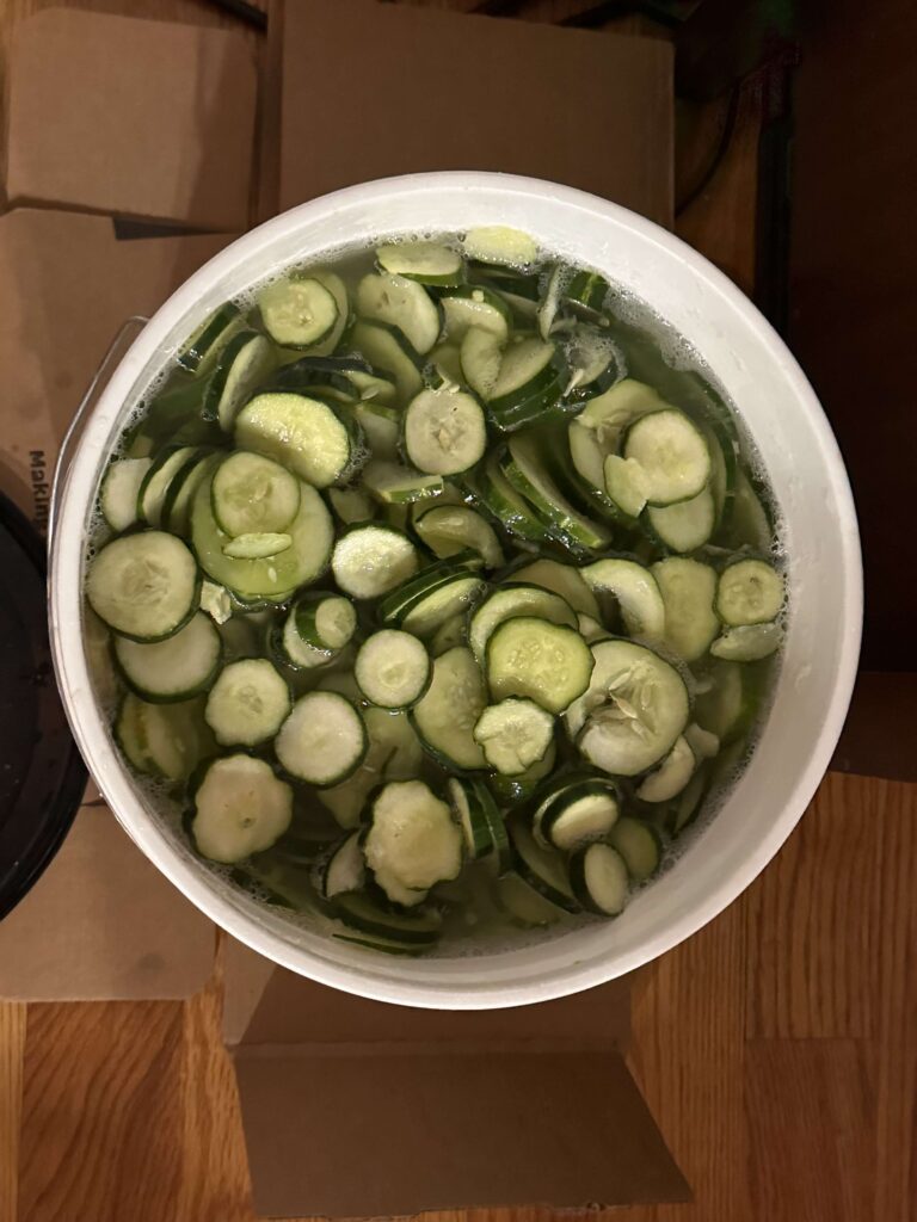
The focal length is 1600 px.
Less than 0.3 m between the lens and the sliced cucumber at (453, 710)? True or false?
false
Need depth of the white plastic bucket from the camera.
0.650 m
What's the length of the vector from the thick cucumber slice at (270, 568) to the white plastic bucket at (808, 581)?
0.217 m
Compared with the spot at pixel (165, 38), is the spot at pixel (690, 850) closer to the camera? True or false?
true
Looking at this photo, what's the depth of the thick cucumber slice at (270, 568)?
0.632 m
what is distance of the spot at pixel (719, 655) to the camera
0.671 m
